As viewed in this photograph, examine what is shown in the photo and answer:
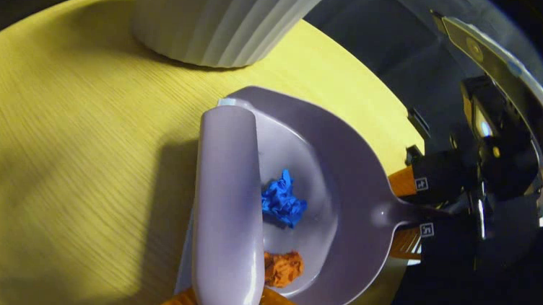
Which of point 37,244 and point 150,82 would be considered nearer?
point 37,244

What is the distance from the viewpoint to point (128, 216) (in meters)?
0.14

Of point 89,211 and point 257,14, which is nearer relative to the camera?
point 89,211

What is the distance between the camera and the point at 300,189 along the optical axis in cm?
21.4

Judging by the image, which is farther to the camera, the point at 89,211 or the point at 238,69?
the point at 238,69

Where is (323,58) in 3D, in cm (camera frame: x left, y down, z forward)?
(-9.7, -19.1, 37.4)

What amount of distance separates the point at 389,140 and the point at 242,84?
0.860 ft

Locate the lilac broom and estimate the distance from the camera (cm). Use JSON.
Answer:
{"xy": [226, 208], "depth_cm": 10.9}

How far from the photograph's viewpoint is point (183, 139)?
185 mm

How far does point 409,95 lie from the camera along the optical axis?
0.82 m

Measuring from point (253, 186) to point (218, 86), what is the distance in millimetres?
155

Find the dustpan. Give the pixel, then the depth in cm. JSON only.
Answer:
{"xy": [345, 172], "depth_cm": 23.3}

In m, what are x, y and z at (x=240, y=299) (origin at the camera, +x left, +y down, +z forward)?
(0.011, 0.075, 0.084)

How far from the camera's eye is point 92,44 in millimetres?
181

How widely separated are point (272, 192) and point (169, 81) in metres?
0.16

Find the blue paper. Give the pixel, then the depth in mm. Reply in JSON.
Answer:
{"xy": [282, 199], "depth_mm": 187}

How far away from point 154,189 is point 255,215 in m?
0.09

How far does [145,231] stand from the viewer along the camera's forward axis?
138 mm

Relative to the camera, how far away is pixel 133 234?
0.434 feet

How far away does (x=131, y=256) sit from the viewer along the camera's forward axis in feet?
0.41
